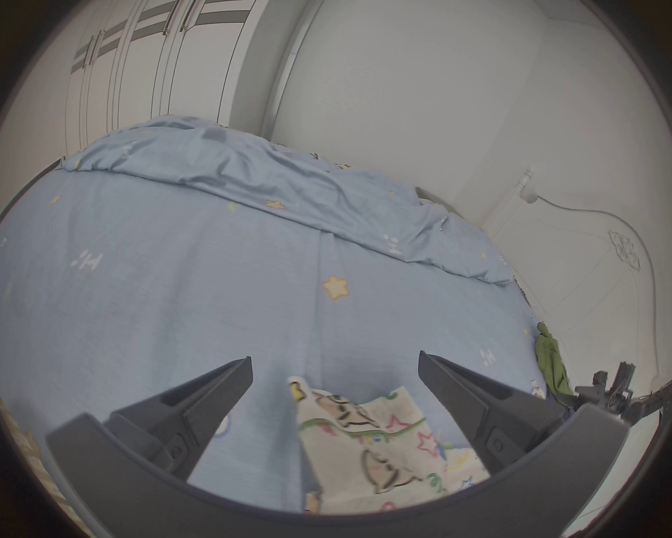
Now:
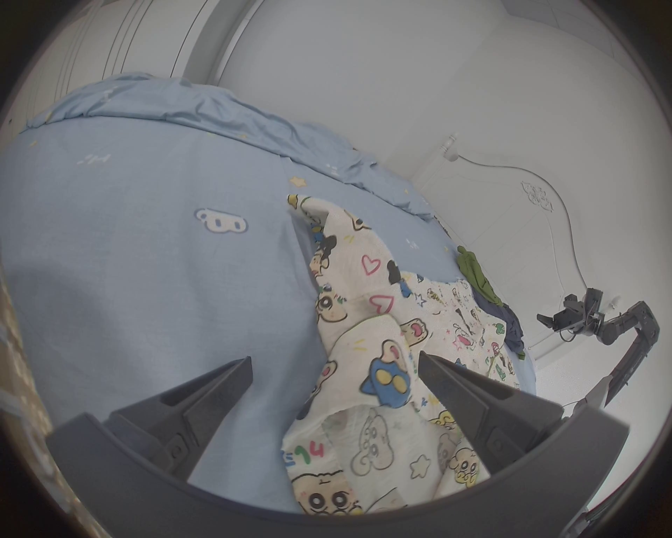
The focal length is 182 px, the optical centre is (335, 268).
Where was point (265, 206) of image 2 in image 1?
[266, 370]
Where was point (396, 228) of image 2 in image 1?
[469, 332]
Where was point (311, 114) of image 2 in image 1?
[372, 153]
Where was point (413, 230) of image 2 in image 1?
[490, 322]
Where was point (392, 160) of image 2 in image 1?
[460, 199]
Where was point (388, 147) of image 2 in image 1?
[456, 185]
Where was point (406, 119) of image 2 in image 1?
[474, 152]
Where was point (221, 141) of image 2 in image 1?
[241, 218]
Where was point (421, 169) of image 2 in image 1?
[495, 211]
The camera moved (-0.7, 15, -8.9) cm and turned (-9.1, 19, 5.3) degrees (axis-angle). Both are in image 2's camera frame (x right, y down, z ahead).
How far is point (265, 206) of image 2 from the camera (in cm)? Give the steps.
Match in image 1: (266, 370)
Lens distortion: too large to triangulate
Depth by eye: about 21.2 cm
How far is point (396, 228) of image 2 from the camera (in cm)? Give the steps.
Match in image 1: (469, 332)
Lens distortion: too large to triangulate
Depth by eye: about 44.2 cm
